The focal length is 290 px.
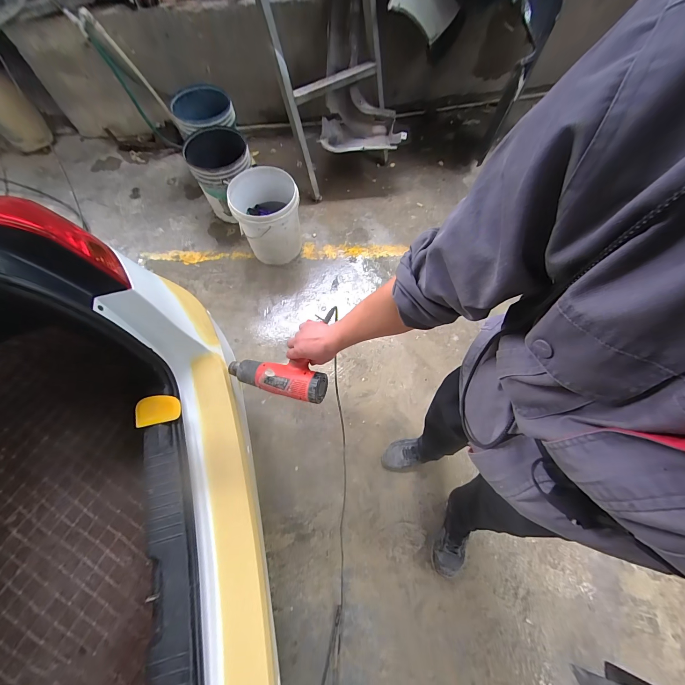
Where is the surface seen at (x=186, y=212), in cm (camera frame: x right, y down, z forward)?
(-95.3, -79.3, 178.4)

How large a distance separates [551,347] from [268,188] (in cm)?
158.4

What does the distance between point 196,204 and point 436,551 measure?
2201mm

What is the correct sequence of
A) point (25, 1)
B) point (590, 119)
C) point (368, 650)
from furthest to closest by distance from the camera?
point (25, 1)
point (368, 650)
point (590, 119)

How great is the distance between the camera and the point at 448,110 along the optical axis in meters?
2.195

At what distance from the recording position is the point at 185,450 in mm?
645

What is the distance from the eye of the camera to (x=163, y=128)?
1960 millimetres

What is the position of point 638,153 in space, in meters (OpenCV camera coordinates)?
(0.155, -0.099, 0.153)

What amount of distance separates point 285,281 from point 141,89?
1.505m

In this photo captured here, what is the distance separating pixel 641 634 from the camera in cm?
107.1

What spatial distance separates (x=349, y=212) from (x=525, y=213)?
1.748m

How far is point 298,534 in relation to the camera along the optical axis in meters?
1.151

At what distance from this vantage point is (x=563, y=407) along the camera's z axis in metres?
0.268

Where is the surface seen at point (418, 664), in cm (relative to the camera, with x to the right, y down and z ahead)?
(26.2, 111.0, 100.9)

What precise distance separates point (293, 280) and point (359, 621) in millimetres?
1504

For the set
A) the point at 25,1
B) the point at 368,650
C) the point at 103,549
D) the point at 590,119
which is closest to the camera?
the point at 590,119

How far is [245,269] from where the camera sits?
1.664 m

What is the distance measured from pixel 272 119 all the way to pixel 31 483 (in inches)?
92.47

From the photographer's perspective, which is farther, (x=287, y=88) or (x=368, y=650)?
(x=287, y=88)

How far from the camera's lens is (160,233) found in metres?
1.713

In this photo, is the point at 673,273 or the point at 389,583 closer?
the point at 673,273

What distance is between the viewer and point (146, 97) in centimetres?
181.6

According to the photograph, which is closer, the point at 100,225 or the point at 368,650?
the point at 368,650
